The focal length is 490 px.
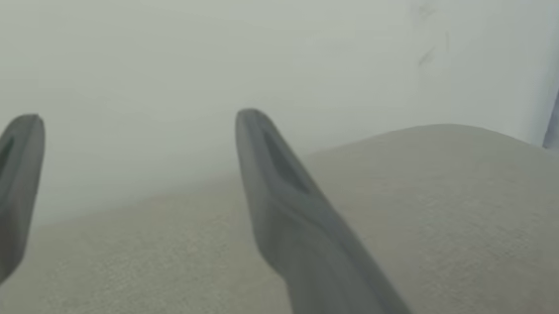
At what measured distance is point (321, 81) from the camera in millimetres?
751

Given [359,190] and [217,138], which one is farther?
[217,138]

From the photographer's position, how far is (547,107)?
1184 mm

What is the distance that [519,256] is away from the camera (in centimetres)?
42.9

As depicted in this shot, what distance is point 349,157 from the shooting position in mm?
571

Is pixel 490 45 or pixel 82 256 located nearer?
pixel 82 256

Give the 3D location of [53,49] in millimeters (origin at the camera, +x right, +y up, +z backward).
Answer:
(-239, 114, -479)

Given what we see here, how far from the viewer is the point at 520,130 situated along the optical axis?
115.2cm

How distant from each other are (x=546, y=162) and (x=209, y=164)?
38.5 cm

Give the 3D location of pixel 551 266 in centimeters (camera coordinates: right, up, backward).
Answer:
(19.7, -7.9, -42.2)

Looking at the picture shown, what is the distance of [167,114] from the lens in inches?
23.71

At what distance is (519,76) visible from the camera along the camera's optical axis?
3.514 feet

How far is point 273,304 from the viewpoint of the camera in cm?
34.4

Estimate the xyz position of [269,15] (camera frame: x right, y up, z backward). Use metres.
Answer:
(-0.012, 0.187, -0.643)

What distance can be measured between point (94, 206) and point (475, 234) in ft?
1.32

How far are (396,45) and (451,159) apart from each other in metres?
0.30

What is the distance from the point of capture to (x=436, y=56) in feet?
2.94

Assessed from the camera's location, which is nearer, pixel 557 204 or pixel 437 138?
pixel 557 204

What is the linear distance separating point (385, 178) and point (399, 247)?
0.12 metres

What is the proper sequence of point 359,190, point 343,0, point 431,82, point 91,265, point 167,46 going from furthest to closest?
point 431,82 → point 343,0 → point 167,46 → point 359,190 → point 91,265

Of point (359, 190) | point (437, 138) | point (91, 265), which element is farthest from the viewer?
point (437, 138)

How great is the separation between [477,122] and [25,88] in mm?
856

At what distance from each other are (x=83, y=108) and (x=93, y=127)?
0.03 meters
